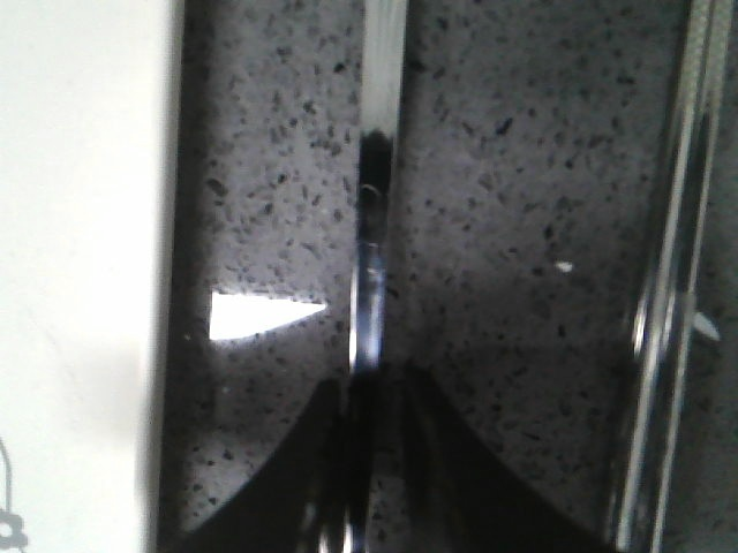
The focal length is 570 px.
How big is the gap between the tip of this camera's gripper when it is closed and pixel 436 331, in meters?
0.022

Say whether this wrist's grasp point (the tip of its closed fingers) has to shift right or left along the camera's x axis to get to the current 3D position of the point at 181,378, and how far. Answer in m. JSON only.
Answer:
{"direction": "left", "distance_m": 0.044}

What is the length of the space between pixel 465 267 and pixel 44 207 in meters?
0.092

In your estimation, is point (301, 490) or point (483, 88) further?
point (483, 88)

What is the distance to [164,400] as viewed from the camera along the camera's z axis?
0.426ft

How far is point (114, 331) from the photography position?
12.7 cm

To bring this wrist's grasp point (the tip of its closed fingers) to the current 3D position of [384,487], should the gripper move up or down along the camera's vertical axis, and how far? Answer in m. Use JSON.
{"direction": "down", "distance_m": 0.018}

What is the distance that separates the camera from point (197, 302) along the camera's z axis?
0.126 m

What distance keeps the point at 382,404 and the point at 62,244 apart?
0.078 m

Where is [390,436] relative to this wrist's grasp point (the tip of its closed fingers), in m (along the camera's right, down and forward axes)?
(0.003, 0.006, 0.010)

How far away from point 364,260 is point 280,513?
6.1cm

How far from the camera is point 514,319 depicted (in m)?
0.120

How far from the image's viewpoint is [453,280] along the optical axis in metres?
0.121

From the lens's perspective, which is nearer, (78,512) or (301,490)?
(301,490)

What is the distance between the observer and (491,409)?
12.3 centimetres

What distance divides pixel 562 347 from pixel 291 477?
0.068 metres

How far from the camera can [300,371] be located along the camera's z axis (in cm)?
12.6

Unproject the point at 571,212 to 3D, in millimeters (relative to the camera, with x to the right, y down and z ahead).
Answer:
(42, -10, 117)

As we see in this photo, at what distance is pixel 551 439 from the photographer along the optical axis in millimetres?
123

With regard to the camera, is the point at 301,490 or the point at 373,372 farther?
the point at 373,372

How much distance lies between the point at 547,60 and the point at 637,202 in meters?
0.034

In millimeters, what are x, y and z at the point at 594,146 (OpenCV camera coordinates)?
(46, -23, 115)

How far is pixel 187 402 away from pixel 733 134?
0.417 feet

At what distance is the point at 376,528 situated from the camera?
0.424ft

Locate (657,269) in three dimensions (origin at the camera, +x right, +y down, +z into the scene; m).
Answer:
(0.059, 0.001, 0.116)
